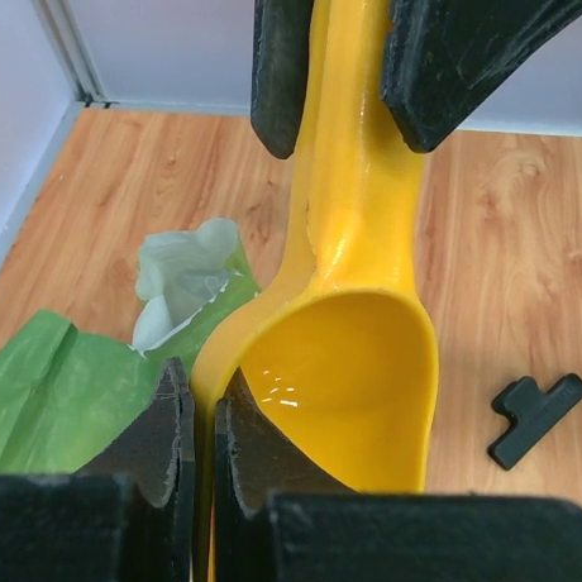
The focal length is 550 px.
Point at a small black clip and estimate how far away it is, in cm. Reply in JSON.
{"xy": [534, 410], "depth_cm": 43.3}
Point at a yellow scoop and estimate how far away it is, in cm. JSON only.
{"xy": [329, 342], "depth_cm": 13.4}
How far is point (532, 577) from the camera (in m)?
0.030
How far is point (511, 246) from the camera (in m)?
0.524
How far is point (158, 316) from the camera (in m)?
0.285
